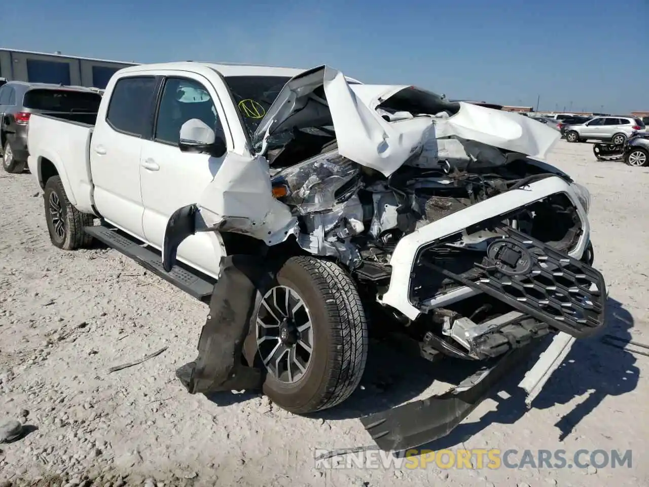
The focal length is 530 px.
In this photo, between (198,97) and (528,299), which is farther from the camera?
(198,97)

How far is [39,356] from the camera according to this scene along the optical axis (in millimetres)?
3781

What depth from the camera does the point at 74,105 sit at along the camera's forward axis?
11297mm

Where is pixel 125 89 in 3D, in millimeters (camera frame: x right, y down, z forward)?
(-1859, -1442, 4977)

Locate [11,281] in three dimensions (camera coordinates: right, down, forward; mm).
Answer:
(-3031, 371, 5156)

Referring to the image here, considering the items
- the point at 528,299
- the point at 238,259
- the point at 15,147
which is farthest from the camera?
the point at 15,147

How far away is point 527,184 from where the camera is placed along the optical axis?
3352 millimetres

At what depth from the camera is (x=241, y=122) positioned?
362 cm

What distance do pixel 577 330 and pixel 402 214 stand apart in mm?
1161

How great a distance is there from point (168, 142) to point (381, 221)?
6.12 ft

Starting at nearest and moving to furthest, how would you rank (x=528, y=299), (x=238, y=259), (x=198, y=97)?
1. (x=528, y=299)
2. (x=238, y=259)
3. (x=198, y=97)

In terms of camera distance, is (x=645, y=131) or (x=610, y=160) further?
(x=645, y=131)

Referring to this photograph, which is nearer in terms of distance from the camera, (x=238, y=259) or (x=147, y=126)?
(x=238, y=259)

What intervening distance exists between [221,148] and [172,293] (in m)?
2.18

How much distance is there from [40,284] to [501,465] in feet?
14.4

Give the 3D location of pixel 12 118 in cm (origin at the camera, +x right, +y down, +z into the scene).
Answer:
(-645, -258, 1103)

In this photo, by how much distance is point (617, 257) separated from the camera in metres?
6.50

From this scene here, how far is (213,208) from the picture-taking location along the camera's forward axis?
113 inches

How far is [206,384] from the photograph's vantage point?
10.5 ft

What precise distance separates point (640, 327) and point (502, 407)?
6.52 ft

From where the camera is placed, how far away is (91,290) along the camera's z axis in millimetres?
5020

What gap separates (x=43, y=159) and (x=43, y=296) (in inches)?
79.9

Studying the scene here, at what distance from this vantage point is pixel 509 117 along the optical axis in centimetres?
351
